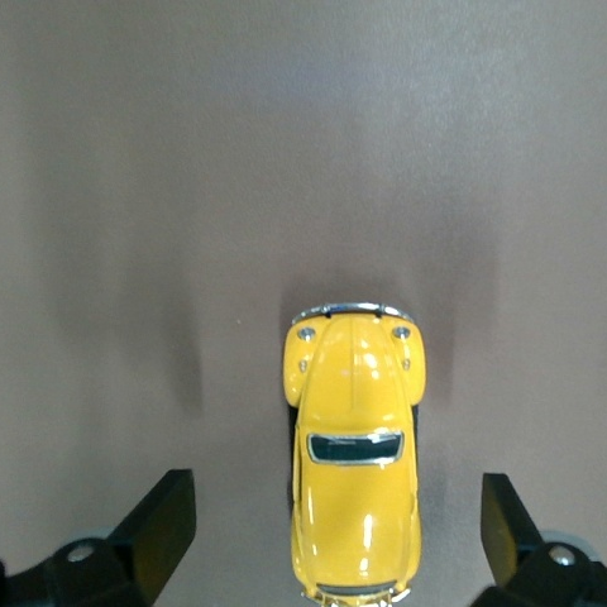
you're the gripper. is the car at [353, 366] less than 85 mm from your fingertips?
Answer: Yes
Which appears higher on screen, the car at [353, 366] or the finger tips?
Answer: The car at [353, 366]
